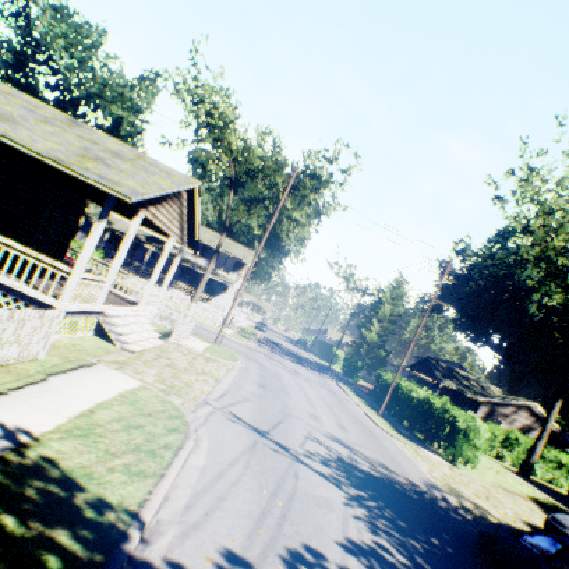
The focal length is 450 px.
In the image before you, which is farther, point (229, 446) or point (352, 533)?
point (229, 446)

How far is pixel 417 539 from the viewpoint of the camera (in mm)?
9527

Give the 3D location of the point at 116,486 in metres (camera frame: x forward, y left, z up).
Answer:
(6.28, 2.41, -2.92)

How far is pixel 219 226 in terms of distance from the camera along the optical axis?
80.7m

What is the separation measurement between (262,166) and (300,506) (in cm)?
3829

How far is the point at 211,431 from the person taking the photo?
10.8 meters

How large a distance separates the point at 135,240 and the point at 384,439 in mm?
41361

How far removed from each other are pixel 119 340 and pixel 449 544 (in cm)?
1206

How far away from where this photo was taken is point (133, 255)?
58.8 meters

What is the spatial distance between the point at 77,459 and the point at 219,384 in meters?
10.4

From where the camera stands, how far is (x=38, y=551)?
173 inches

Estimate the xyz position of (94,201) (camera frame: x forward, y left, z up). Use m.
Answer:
(21.53, 8.55, 3.59)

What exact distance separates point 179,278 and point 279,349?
1676 centimetres

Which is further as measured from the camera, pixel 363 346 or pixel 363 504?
pixel 363 346

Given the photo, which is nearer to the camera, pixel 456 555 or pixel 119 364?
pixel 456 555

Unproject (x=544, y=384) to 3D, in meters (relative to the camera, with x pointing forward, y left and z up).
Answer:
(67.19, -41.63, -16.04)

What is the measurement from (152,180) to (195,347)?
33.5 feet

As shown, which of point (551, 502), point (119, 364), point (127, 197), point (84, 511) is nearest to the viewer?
point (84, 511)

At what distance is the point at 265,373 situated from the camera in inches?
1029

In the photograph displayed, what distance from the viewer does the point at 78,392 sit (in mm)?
9413

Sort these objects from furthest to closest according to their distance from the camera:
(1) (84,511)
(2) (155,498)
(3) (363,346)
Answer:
(3) (363,346) → (2) (155,498) → (1) (84,511)

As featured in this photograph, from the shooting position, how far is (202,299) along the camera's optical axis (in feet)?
192

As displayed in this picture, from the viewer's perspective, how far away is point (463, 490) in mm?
17155
